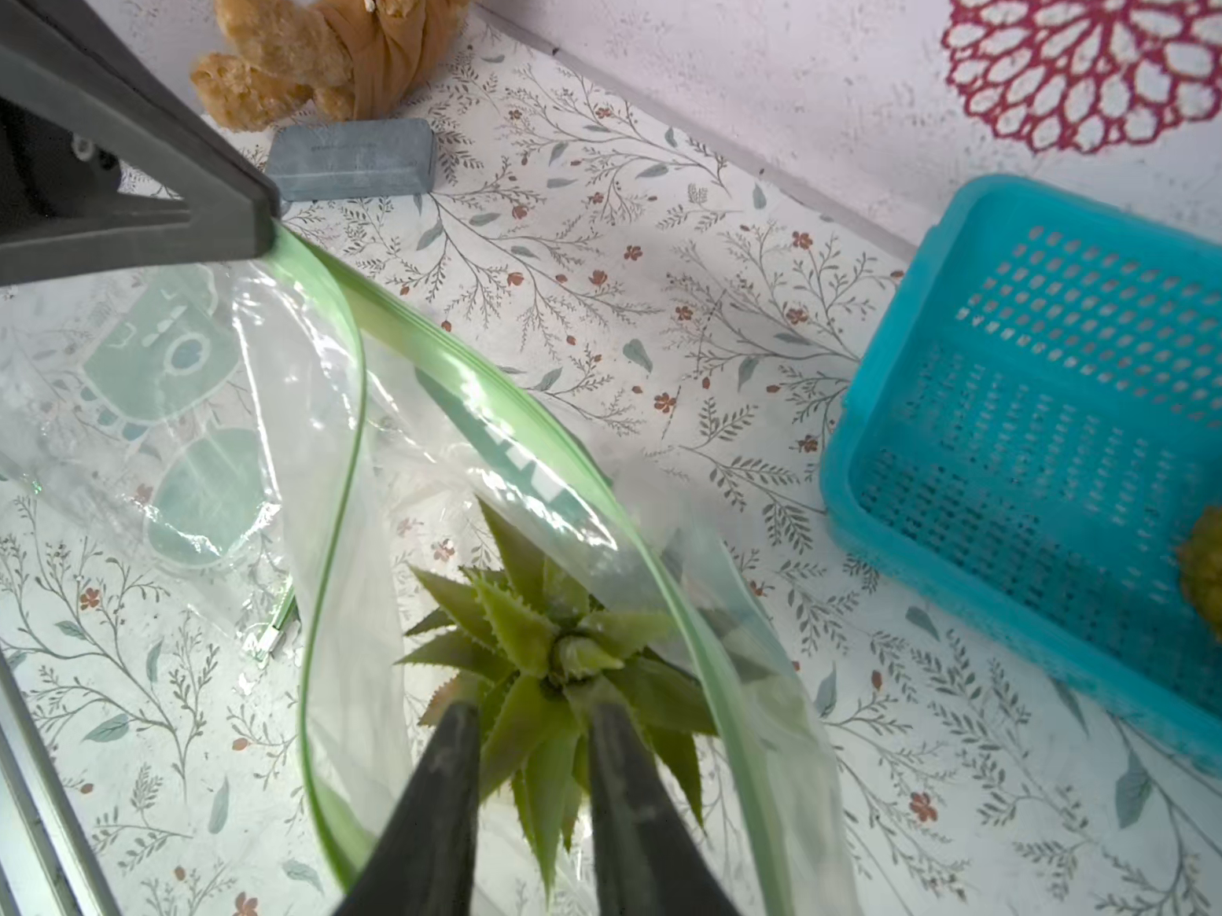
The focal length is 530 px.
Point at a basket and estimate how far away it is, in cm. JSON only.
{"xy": [1072, 398], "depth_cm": 38.8}
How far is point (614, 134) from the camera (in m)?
0.543
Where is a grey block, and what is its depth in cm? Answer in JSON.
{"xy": [354, 159], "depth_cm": 51.4}
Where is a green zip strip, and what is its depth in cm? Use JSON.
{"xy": [443, 352], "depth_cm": 14.1}
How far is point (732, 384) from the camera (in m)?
0.423
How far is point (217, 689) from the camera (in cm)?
36.8
